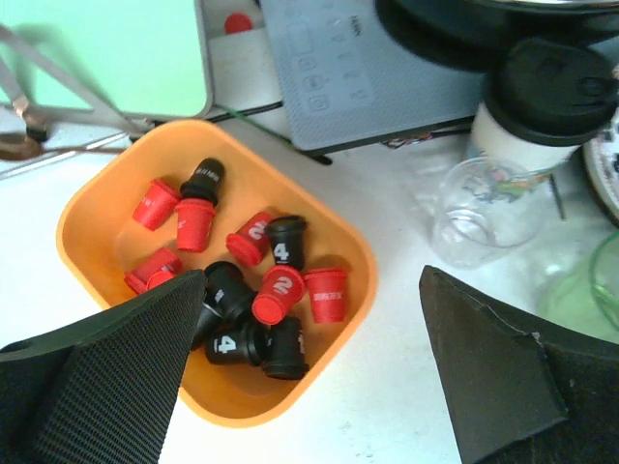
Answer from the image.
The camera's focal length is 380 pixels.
Relative to the end effector, the cup located at (x=282, y=289) falls on the left.
The cup located at (x=282, y=289) lies ahead of the gripper tips, along the gripper axis, by 2.8 inches.
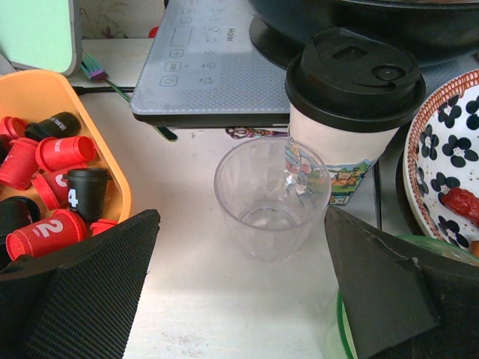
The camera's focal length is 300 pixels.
Relative to the end effector, the fork falls on the left.
The fork lies ahead of the gripper tips, along the gripper axis, by 10.3 inches.
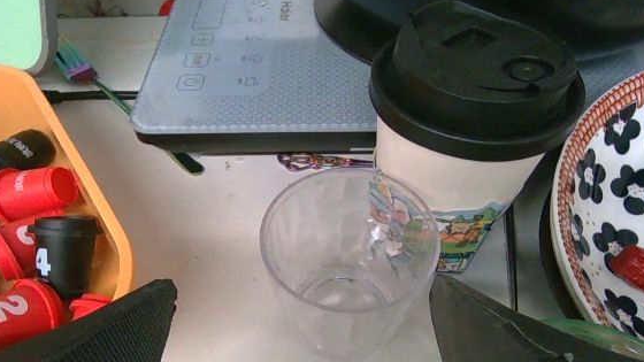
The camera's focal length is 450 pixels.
Relative to the end effector, the fork falls on the left.
The fork lies ahead of the gripper tips, along the gripper axis, by 10.3 inches.
